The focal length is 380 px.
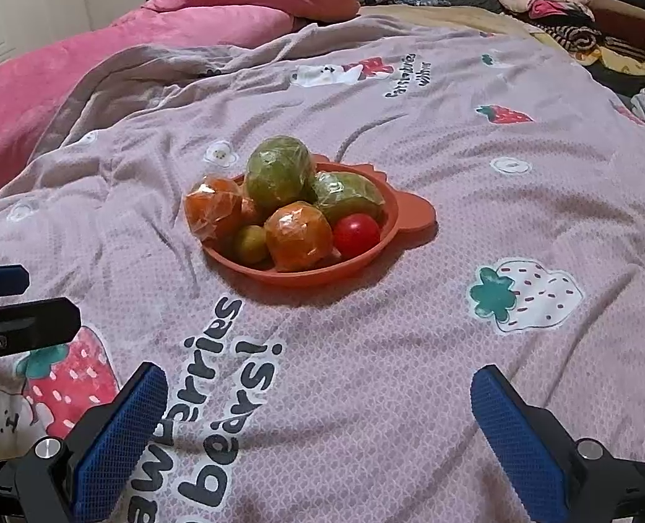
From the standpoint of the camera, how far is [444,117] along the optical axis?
0.374 meters

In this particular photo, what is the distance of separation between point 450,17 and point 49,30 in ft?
8.318

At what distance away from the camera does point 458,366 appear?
0.171 m

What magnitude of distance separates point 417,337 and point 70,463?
0.164m

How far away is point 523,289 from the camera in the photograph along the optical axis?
196 mm

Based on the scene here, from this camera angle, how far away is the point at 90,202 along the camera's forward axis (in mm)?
331

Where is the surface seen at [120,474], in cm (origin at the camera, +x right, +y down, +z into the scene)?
(-5.0, 5.3, 7.3)

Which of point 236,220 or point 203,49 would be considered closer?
point 236,220

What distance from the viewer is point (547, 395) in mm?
148

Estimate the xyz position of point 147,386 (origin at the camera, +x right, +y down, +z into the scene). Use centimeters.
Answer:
(-5.0, 3.6, 9.7)

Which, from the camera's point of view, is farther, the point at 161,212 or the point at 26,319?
the point at 161,212

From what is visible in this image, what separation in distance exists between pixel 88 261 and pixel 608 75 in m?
1.737

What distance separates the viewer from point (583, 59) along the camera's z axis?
3.561 ft

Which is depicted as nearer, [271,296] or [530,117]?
[271,296]

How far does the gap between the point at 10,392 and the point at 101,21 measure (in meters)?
2.933

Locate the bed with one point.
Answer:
[601,154]

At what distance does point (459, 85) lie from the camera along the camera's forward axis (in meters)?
0.461

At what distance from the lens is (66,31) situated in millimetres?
1872

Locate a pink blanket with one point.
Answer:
[23,102]

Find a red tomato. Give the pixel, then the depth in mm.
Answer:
(357, 235), 225 mm
